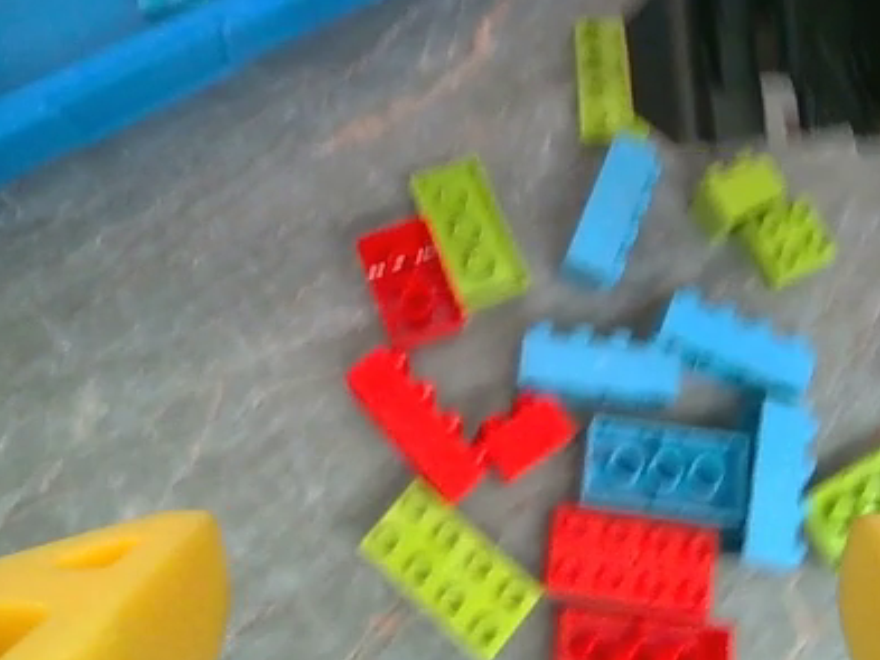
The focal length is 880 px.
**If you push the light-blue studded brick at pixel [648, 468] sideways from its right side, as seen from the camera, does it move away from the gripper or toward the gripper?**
Toward the gripper.

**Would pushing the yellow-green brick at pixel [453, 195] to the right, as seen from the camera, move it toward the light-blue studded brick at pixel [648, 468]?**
Yes.

